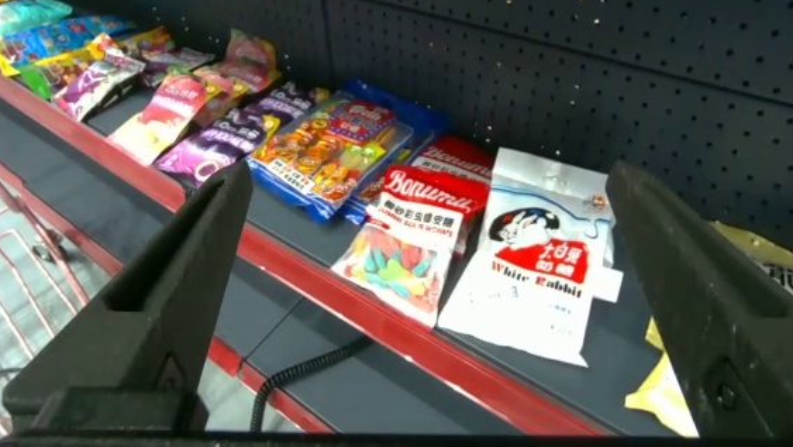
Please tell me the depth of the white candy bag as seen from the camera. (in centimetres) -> 44.9 cm.
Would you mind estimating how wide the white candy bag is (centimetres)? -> 12.6 cm.
